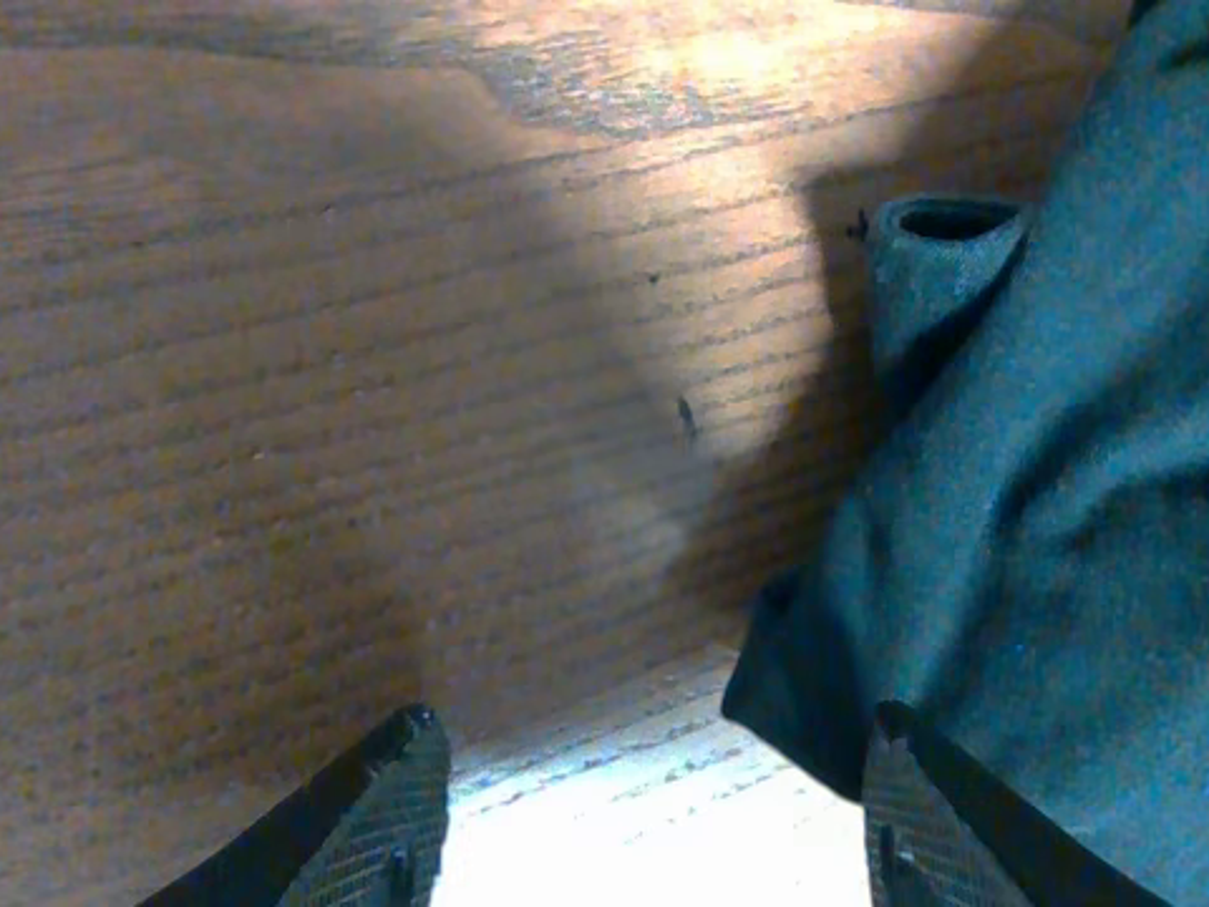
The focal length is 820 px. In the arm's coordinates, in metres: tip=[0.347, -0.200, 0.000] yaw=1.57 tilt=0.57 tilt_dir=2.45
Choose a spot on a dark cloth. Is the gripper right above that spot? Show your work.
Dark cloth: at (1117, 575)
Going straight down, the gripper lands at: (599, 714)
Error right in the picture ≈ 0.059 m
Error up in the picture ≈ 0.019 m
Picture right, in the arm's axes = (cos(yaw), sin(yaw)) = (cos(1.57), sin(1.57)) = (0.001, 1.000)
Picture up, in the arm's axes = (-sin(yaw), cos(yaw)) = (-1.000, 0.001)
Move = error right × picture right + error up × picture up = 0.059 × (0.001, 1.000) + 0.019 × (-1.000, 0.001) = (-0.019, 0.059) m
Target = tip + move = (0.347, -0.200) + (-0.019, 0.059) = (0.328, -0.141) m
Length of the move = √((-0.019)² + 0.059²) = 0.062 m
Lined up (within 0.02 m)? 0.062 ≥ 0.02, so no
